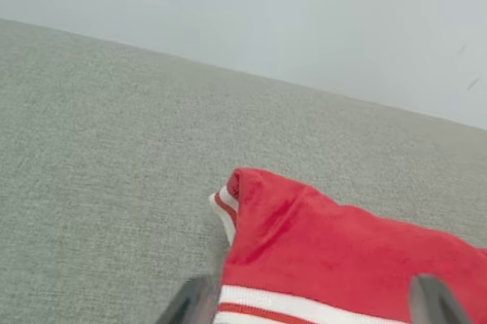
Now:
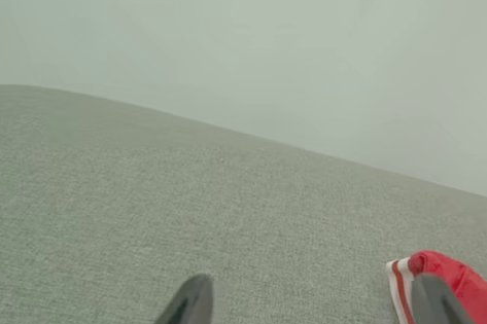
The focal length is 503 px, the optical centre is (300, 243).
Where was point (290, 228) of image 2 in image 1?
[224, 164]
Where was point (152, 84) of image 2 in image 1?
out of view
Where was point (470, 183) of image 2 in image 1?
[414, 103]
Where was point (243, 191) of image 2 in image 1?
[164, 122]
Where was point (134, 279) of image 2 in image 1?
[28, 242]
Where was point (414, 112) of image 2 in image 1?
[353, 25]
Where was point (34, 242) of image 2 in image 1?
out of view
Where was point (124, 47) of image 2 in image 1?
out of view
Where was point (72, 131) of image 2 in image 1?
out of view
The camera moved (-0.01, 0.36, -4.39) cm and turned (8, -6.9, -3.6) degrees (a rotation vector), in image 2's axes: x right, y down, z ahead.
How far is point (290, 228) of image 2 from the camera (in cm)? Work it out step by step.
In image 1: (224, 164)
Lens distortion: small
With the camera's turn undone = (224, 164) rotated by (-8, 6.9, 3.6) degrees = (289, 233)
Shift in y = 233 - 228 = 5 px, too small to triangulate
Depth by eye: about 30.9 cm
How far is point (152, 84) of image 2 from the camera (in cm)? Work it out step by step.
In image 1: out of view, so can't triangulate
Depth by eye: about 59.1 cm
